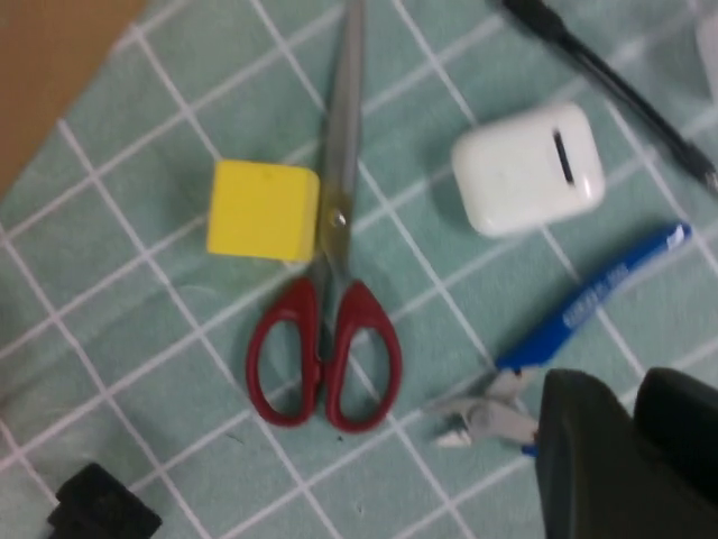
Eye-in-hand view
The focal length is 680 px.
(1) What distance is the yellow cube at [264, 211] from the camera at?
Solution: 9.7 inches
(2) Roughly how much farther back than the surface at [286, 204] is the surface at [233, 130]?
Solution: 1.5 inches
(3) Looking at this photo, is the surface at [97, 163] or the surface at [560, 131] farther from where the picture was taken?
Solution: the surface at [97, 163]
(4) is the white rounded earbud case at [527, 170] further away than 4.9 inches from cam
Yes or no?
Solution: yes
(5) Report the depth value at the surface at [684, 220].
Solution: 10.9 inches
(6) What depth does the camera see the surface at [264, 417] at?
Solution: 11.2 inches
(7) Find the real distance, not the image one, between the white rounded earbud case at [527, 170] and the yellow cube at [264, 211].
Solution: 3.9 inches
